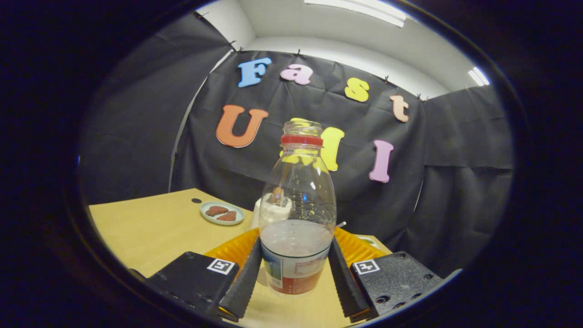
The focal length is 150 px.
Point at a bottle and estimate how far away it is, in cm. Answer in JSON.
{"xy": [298, 198], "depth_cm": 9.7}
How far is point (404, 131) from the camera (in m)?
0.86
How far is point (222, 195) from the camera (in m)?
0.82
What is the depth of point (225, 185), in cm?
82.3
